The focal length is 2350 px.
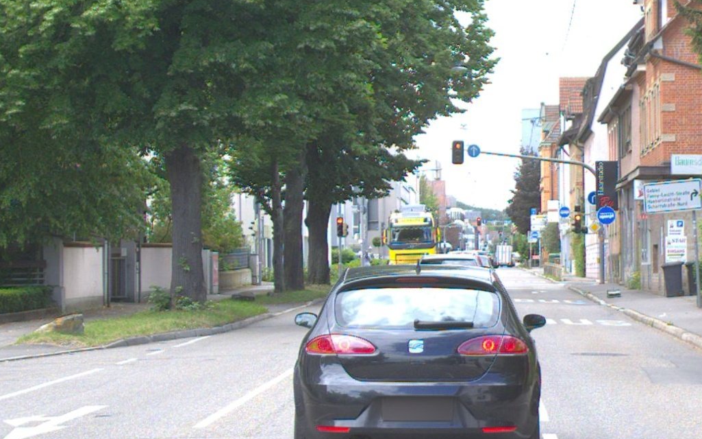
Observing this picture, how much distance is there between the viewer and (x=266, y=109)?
163 feet

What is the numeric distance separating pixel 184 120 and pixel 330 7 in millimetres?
4976

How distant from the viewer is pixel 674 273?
76546 mm

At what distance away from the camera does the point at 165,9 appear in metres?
47.9

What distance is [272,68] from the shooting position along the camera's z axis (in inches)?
1930

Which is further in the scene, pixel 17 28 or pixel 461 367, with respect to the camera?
pixel 17 28

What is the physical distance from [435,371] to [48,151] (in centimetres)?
4141

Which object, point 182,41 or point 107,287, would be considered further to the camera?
point 107,287

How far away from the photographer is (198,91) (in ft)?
166

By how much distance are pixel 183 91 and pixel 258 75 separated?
2.77 meters

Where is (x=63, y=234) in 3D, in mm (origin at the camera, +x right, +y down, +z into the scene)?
(-6910, 350, 56668)

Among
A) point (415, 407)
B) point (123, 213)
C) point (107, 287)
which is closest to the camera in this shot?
point (415, 407)

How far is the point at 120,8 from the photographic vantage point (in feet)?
157

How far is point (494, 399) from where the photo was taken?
50.3 feet

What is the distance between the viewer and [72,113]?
50061mm

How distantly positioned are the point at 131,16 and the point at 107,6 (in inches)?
22.3

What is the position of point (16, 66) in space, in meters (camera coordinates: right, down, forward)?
(-7.00, -3.17, 49.44)

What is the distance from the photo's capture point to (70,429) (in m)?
22.1

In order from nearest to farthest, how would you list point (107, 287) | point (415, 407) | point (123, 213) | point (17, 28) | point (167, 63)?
point (415, 407), point (17, 28), point (167, 63), point (123, 213), point (107, 287)

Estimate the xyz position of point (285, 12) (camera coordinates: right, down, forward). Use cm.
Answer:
(-136, -424, 4862)

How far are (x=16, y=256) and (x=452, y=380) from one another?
43.2 meters

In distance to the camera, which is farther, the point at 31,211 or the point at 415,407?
the point at 31,211

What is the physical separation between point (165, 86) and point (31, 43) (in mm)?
3183
